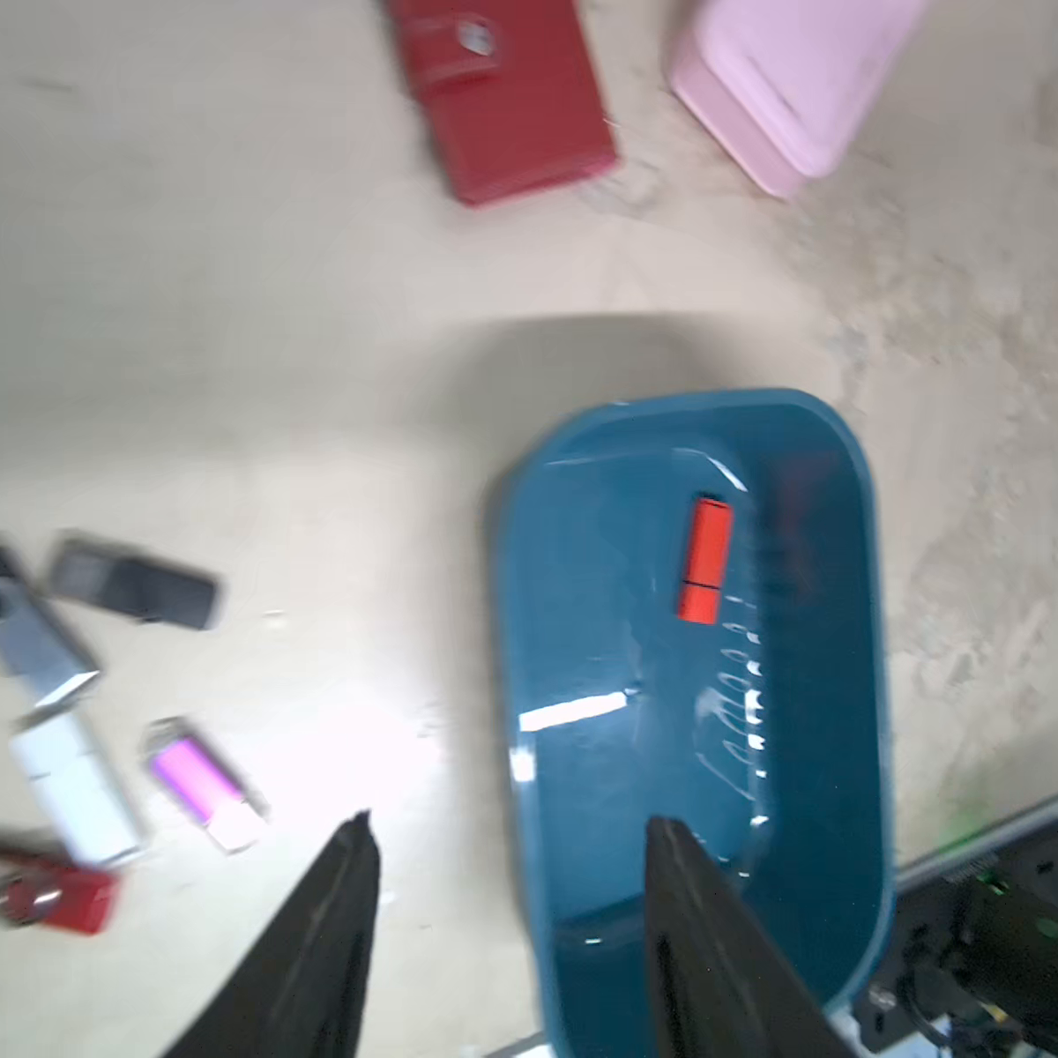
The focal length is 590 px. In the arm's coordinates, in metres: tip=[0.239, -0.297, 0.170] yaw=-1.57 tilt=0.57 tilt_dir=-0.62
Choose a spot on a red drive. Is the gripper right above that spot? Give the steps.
Red drive: at (711, 519)
Spot straight below the gripper: (394, 643)
Offset right in the picture: about 0.145 m
Offset up in the picture: about 0.046 m
Picture right, in the arm's axes = (cos(yaw), sin(yaw)) = (cos(-1.57), sin(-1.57)) = (0.001, -1.000)
Picture up, in the arm's axes = (-sin(yaw), cos(yaw)) = (1.000, 0.001)
Move = offset right * picture right + offset up * picture up = 0.145 * (0.001, -1.000) + 0.046 * (1.000, 0.001) = (0.046, -0.145) m
Target = tip + move = (0.239, -0.297) + (0.046, -0.145) = (0.285, -0.442) m
Distance to move = sqrt(0.046^2 + (-0.145)^2) = 0.152 m
Lined up (within 0.02 m)? 0.152 >= 0.02, so no
